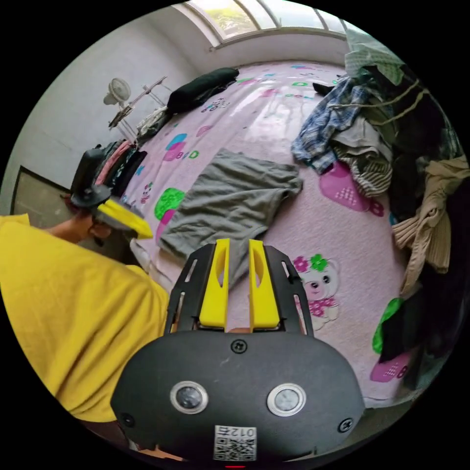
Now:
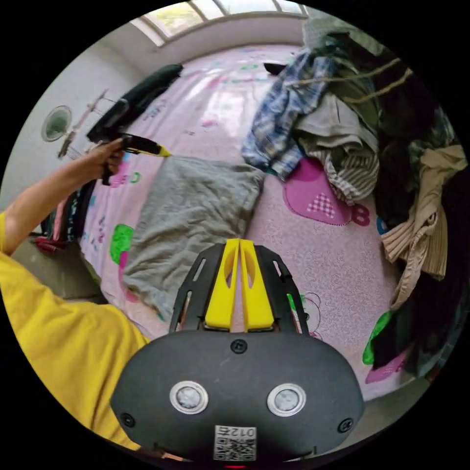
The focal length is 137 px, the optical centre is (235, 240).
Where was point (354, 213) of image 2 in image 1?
[372, 205]
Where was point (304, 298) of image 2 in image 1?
[327, 262]
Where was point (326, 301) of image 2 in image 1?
[345, 269]
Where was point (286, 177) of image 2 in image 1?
[322, 171]
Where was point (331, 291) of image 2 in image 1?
[349, 261]
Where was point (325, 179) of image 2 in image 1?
[350, 177]
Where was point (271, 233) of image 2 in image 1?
[306, 207]
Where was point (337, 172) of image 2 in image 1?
[360, 173]
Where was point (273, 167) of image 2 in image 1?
[313, 163]
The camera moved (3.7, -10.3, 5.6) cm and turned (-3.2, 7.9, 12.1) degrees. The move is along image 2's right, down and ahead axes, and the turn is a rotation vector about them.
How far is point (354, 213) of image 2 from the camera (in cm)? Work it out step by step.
Match in image 1: (372, 205)
Lens distortion: too large to triangulate
Estimated depth ~ 19.2 cm
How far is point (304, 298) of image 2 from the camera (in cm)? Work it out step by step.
Match in image 1: (327, 262)
Lens distortion: too large to triangulate
Estimated depth ~ 20.3 cm
